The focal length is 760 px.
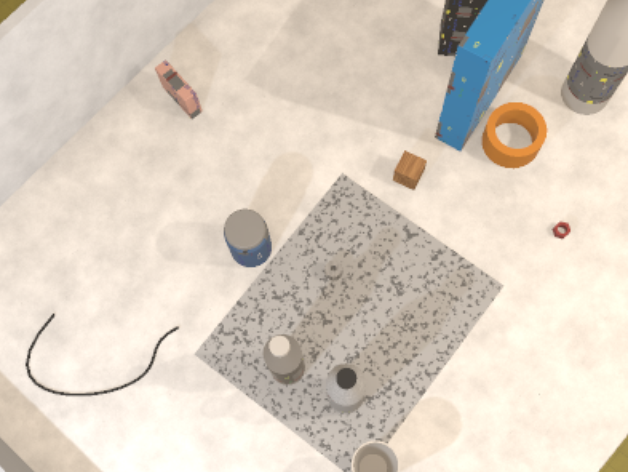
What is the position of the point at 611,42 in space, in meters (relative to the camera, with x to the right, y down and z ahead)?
(0.468, -0.301, 1.224)

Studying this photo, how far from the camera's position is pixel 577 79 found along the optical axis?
1351mm

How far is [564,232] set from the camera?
1.341 meters

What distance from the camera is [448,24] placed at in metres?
1.382

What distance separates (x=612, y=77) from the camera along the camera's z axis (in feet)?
4.265

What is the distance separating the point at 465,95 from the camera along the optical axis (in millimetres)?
1238

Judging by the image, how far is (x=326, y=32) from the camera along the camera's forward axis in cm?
149.6

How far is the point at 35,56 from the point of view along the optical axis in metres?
1.233

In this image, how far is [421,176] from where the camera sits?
1385mm
